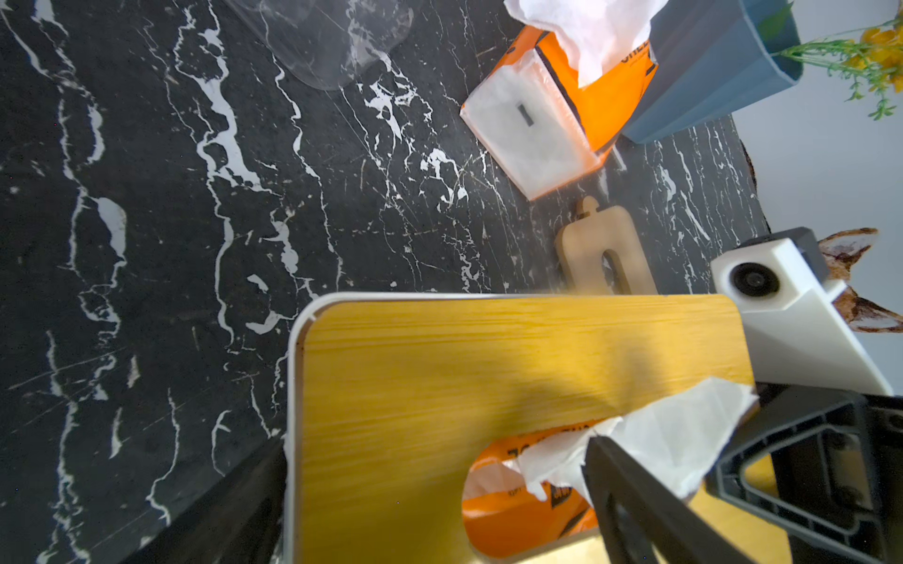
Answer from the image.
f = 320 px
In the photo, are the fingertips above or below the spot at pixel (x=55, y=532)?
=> above
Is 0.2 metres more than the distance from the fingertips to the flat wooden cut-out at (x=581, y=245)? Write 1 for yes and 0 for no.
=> 0
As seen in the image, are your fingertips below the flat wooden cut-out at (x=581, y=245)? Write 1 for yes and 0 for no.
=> 1
